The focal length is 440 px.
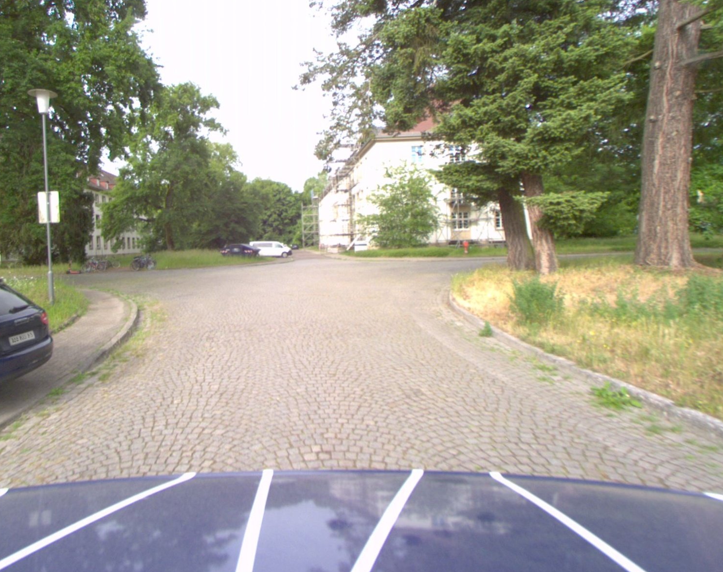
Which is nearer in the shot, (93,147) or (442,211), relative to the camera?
(93,147)

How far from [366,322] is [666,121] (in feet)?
28.1

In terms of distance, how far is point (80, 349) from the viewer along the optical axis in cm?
699

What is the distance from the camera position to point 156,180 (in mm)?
45119

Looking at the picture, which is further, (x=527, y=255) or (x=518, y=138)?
(x=527, y=255)

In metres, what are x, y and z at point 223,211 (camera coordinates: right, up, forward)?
(-22.23, 11.68, 67.06)

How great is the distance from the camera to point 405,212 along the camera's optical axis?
41.5 meters

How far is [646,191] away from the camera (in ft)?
40.6

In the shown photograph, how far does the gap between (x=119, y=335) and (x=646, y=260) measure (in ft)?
40.9

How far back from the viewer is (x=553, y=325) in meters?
7.37

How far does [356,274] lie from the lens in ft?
72.1

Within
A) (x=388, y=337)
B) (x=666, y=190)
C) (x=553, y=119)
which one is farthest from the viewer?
(x=666, y=190)

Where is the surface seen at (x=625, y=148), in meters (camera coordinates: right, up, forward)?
(8.08, 4.42, 15.81)

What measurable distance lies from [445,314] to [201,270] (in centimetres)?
2157

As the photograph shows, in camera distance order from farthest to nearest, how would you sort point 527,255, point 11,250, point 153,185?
1. point 153,185
2. point 11,250
3. point 527,255

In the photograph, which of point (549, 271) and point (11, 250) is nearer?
point (549, 271)

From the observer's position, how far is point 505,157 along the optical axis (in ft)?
37.1

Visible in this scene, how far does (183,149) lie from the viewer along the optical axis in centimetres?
4927

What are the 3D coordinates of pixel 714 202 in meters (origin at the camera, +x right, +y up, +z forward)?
(7.60, 1.91, 11.61)

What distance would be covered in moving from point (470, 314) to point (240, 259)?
2948cm

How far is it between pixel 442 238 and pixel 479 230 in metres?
3.86

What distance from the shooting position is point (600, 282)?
11.7 m

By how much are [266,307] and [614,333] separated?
7460 millimetres
